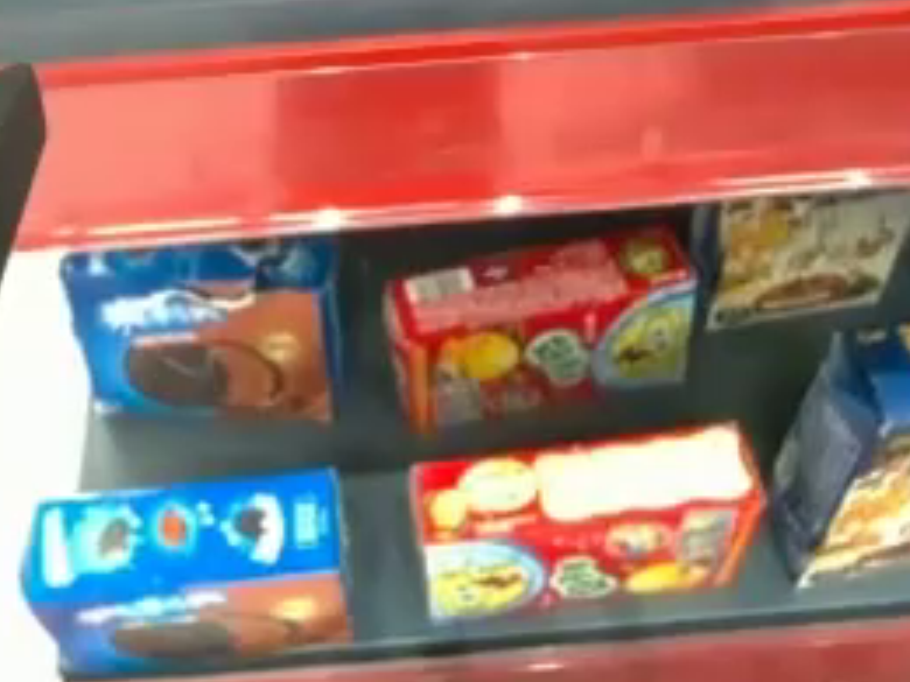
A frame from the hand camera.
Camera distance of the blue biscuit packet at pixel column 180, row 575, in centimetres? 52.0 centimetres
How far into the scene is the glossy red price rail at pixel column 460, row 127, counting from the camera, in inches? 10.1 inches
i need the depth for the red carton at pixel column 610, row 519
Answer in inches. 20.9 inches
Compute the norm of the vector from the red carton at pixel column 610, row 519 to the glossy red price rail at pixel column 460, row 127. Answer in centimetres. 33.6 centimetres
